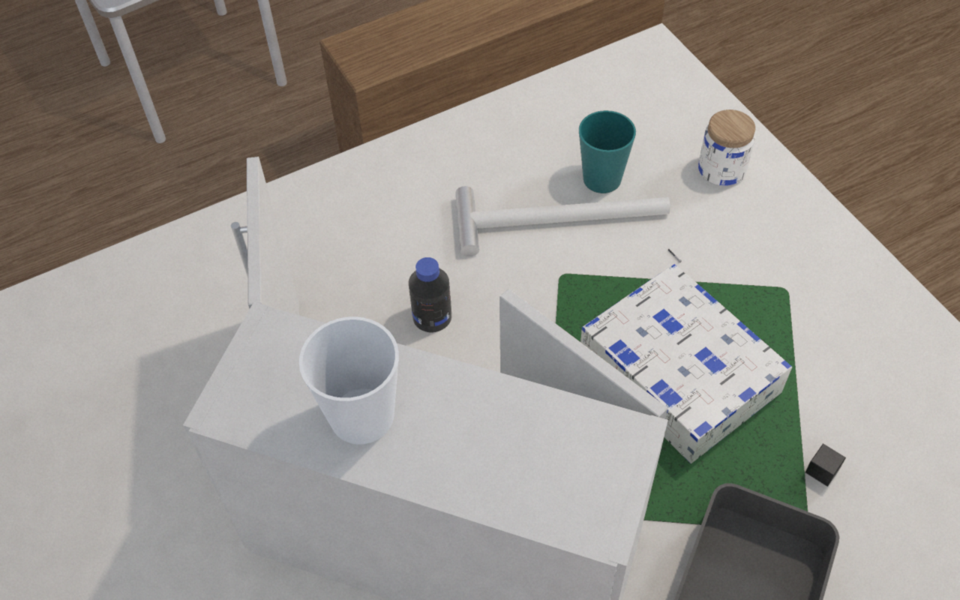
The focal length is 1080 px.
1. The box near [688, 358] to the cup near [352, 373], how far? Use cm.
49
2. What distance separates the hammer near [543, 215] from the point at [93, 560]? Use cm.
75
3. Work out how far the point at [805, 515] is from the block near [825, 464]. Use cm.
9
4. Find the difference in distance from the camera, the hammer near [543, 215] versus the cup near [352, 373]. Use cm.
51
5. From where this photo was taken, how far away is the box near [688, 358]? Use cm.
135
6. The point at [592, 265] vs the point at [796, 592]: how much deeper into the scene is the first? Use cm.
29
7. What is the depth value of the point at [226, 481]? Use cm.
112
